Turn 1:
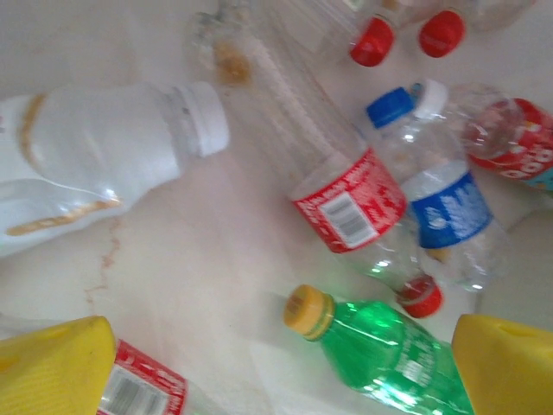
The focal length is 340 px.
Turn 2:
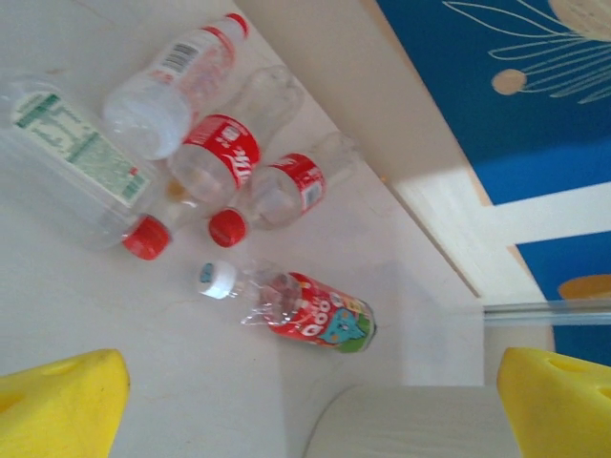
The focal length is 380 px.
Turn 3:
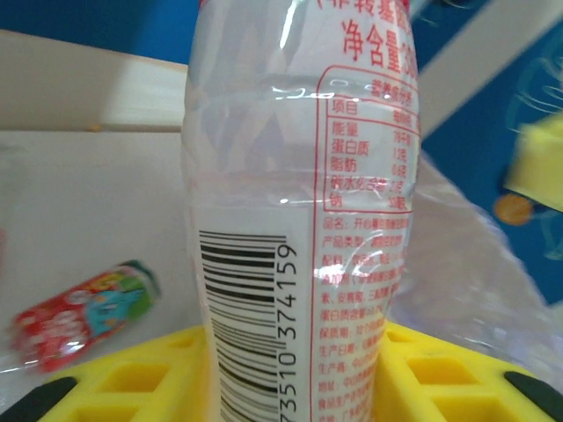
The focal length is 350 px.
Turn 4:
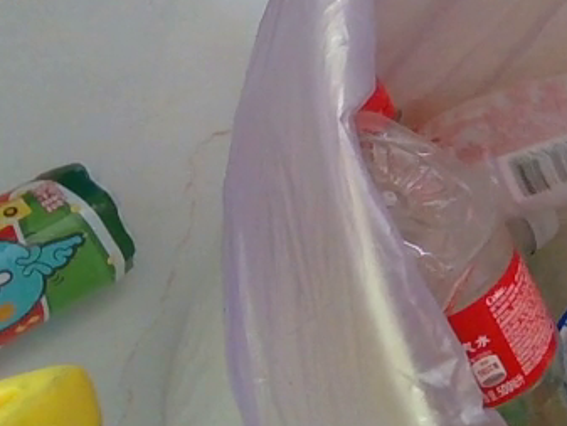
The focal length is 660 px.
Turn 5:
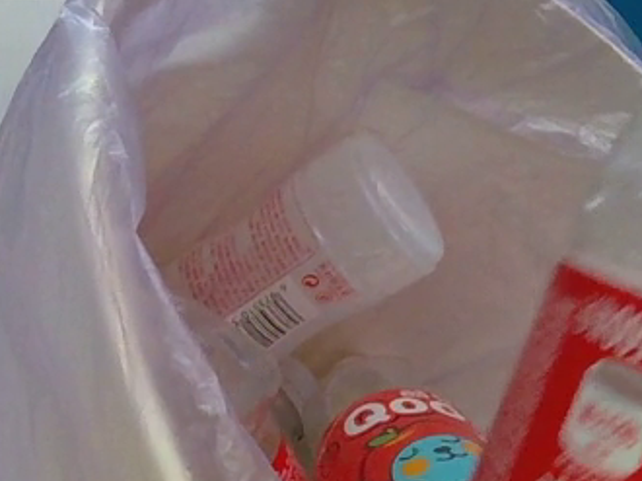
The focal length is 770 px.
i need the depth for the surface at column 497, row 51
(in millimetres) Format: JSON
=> {"answer_mm": 264}
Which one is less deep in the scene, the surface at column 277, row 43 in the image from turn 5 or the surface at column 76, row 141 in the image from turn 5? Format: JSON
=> {"answer": "surface at column 76, row 141 in the image from turn 5"}
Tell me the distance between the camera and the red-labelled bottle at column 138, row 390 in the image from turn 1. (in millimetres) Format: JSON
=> {"answer_mm": 164}
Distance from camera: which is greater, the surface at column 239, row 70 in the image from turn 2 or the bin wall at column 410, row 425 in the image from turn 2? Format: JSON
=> {"answer": "surface at column 239, row 70 in the image from turn 2"}
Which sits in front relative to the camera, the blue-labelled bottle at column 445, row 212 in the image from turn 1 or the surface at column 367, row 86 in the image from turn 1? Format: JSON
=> {"answer": "blue-labelled bottle at column 445, row 212 in the image from turn 1"}
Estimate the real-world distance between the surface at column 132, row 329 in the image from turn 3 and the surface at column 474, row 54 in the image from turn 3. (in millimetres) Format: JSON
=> {"answer_mm": 763}
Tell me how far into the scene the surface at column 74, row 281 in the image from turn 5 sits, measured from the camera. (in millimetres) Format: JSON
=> {"answer_mm": 86}
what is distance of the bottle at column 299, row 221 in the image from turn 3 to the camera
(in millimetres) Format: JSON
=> {"answer_mm": 53}
